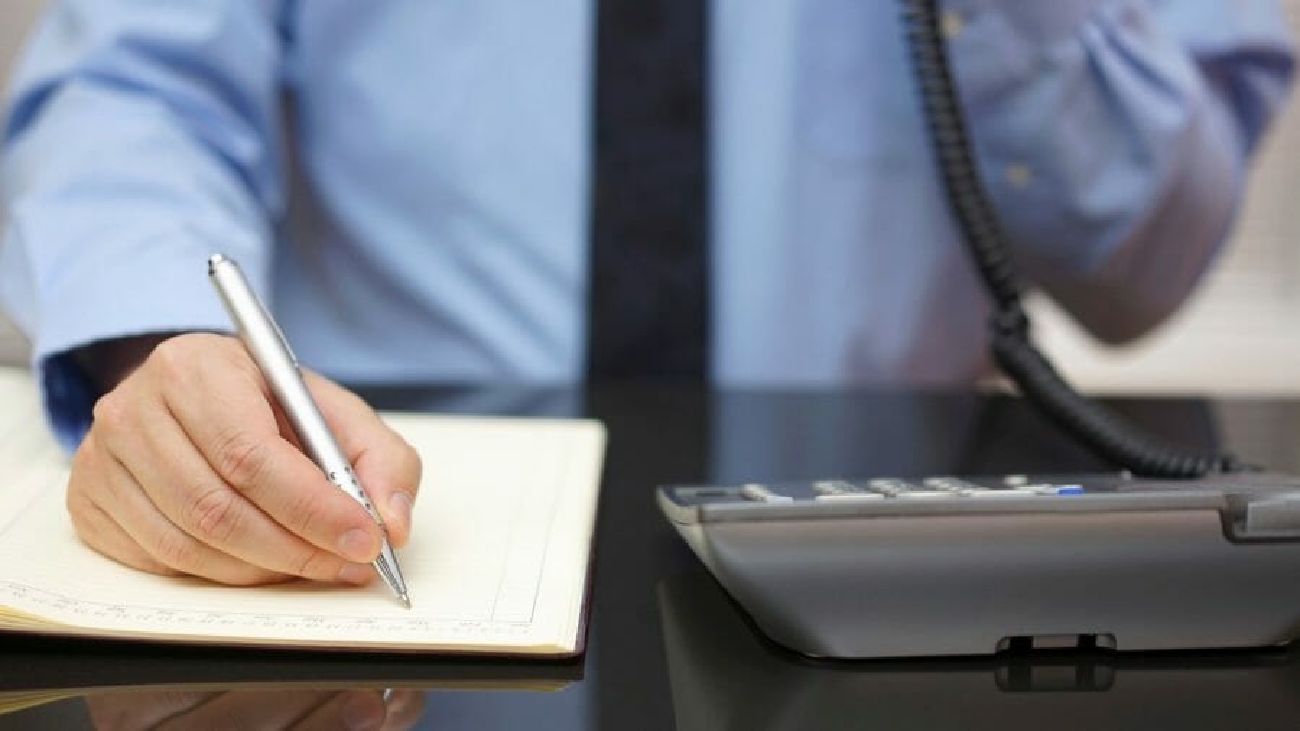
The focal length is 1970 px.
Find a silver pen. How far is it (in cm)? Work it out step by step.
Position in the image: (295, 399)
Opposite edges: (214, 254), (408, 607)
Apparent size = √((408 - 214)² + (607 - 254)²) = 403 px
Physical size ≈ 13.0 cm
Depth = focal length · physical size / apparent size = 1970 · 13.0 / 403 = 63.5 cm
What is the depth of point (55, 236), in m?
0.854
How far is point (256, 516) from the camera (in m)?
0.593
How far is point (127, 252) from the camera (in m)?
0.825
